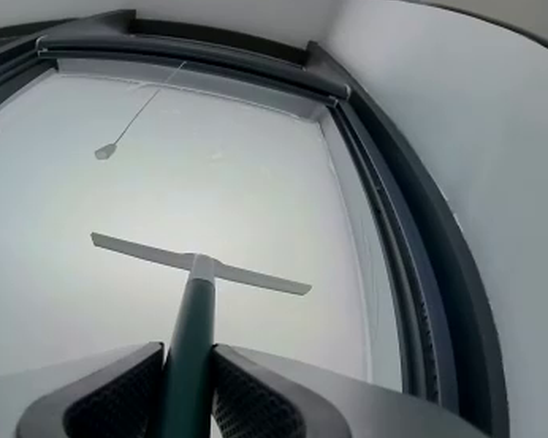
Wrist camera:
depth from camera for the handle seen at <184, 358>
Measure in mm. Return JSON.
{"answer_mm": 89}

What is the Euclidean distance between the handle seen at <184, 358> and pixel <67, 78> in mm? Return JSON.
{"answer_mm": 742}

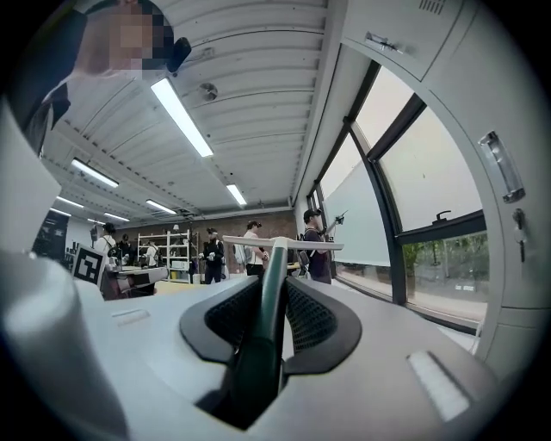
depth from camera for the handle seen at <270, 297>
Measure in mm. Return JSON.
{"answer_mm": 89}

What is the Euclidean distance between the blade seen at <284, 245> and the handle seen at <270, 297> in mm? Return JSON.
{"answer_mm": 67}

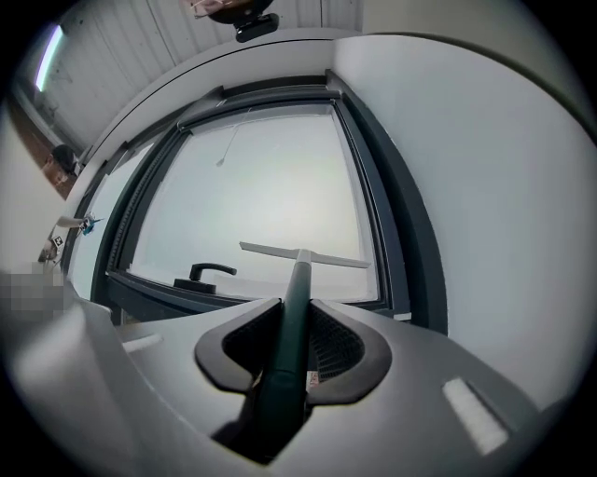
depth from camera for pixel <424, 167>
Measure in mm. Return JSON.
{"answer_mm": 196}

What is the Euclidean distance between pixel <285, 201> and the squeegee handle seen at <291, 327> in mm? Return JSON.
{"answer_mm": 312}

